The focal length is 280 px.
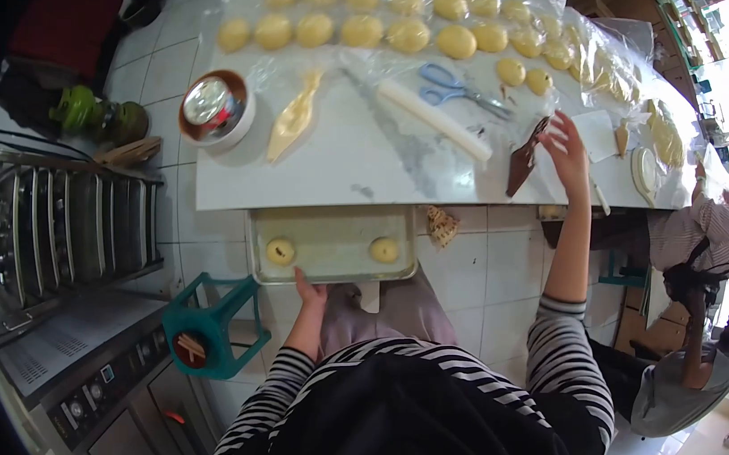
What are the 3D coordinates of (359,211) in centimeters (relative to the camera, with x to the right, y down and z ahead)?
(-1.1, -3.8, 65.8)

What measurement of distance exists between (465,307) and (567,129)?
3.948 ft

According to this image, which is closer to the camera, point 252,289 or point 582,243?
point 582,243

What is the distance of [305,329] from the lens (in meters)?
0.522

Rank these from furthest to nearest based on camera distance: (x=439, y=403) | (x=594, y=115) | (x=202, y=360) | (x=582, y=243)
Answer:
(x=202, y=360) > (x=594, y=115) > (x=582, y=243) > (x=439, y=403)

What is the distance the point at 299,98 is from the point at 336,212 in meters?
0.297

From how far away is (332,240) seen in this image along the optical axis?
2.126 ft

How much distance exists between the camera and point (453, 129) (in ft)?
1.463

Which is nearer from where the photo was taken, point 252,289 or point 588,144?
point 588,144

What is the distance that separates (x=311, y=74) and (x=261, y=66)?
0.373ft

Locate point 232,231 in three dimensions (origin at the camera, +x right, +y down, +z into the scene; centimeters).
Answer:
(-62.7, 2.0, 120.7)

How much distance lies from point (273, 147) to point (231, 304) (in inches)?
30.35

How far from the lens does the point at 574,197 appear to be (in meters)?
0.311

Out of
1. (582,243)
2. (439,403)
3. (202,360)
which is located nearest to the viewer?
(439,403)

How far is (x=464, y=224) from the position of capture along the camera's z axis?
50.48 inches

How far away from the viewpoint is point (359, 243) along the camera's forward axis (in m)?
0.654

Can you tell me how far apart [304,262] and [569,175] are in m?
0.582

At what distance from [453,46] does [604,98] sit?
0.467 meters

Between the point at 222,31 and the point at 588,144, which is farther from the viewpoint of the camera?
the point at 588,144

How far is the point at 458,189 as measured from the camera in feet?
1.506

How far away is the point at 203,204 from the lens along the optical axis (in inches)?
16.60

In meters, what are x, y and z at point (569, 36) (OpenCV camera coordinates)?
(0.491, -0.479, 0.409)

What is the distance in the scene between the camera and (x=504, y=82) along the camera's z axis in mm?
443
